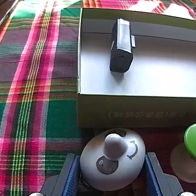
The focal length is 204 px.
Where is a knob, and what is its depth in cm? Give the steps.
Pixel: (115, 144)
Edge pixels: (105, 137), (122, 155)
Span in pixels = sqrt((122 - 105)^2 + (155 - 137)^2) = 25 px
True span ≈ 1.3 cm
Distance from the camera = focal length * true span / span in pixels = 204 * 1.3 / 25 = 10.6 cm
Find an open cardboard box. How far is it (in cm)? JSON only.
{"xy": [176, 110], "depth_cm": 14.1}
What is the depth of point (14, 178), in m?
0.120
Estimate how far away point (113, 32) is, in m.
0.209
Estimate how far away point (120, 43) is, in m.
0.183
